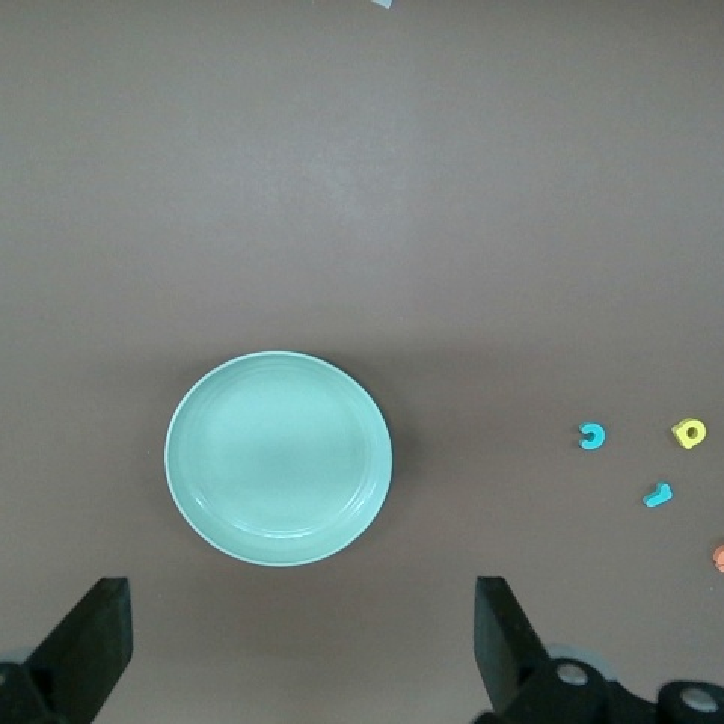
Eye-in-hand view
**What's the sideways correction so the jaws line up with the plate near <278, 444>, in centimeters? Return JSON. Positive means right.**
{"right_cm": -4.7}

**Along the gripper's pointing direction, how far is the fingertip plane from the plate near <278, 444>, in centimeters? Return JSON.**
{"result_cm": 36.3}

